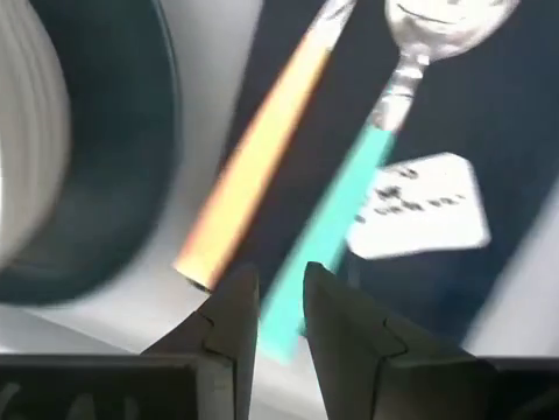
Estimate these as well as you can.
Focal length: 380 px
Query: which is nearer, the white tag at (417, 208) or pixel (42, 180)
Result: Pixel (42, 180).
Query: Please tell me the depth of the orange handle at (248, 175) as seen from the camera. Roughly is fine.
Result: 16 centimeters.
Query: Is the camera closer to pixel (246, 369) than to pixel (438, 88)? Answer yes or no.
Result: Yes.
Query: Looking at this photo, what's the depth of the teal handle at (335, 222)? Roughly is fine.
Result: 16 centimeters.
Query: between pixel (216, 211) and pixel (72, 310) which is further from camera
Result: Pixel (72, 310).
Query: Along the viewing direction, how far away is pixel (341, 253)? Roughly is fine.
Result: 16 centimeters.
